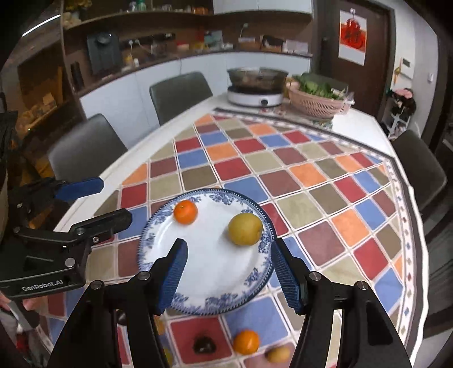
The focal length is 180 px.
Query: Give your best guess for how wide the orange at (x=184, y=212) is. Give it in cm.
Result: About 3.7 centimetres.
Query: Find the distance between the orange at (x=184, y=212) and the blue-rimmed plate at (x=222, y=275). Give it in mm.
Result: Roughly 112 millimetres.
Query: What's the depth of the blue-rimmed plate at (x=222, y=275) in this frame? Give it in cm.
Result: The depth is 22.4 centimetres.
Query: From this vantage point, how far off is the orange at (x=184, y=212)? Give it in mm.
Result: I'd estimate 267 millimetres.
